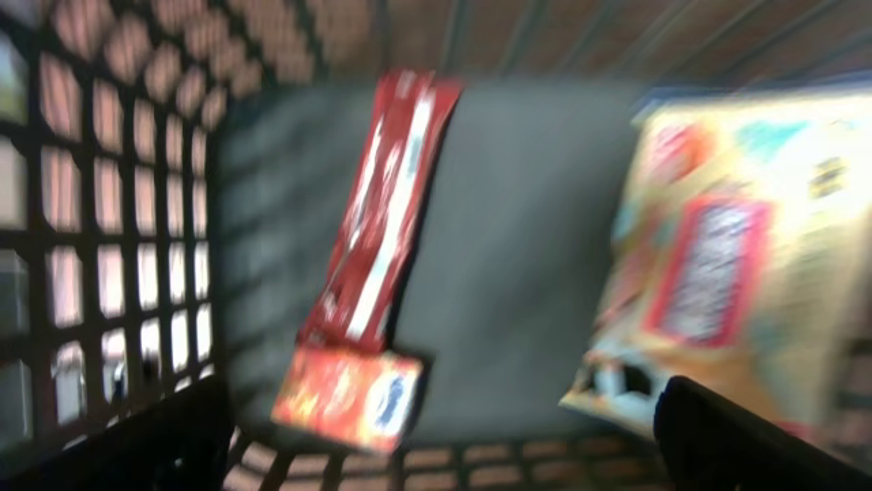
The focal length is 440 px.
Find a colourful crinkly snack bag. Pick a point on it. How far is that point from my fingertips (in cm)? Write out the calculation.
Where the fingertips would meet: pixel (434, 403), depth ≈ 9.5 cm
Colourful crinkly snack bag: pixel (346, 396), depth ≈ 25.4 cm
Forward = object depth − fingertip depth = 25.4 − 9.5 = 15.9 cm
Right of the fingertips ≈ -5.2 cm
Down from the fingertips ≈ 5.2 cm
Straight-line distance = √(forward² + right² + down²) = √(15.9² + (-5.2)² + 5.2²) = 17.5 cm
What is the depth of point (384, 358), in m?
0.260
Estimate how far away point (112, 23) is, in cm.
17.4
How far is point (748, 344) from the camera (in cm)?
21.1
